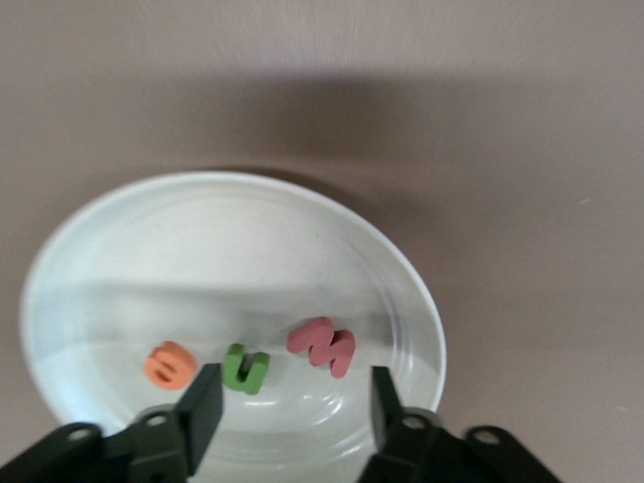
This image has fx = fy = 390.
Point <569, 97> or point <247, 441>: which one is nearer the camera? Point <569, 97>
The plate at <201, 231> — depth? 17.3 cm
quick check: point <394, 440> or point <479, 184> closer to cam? Point <394, 440>
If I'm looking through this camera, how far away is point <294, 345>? 19.0 cm
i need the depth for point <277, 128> 16.1 cm
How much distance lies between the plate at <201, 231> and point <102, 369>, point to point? 9.8 cm
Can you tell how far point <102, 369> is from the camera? 20.1 cm
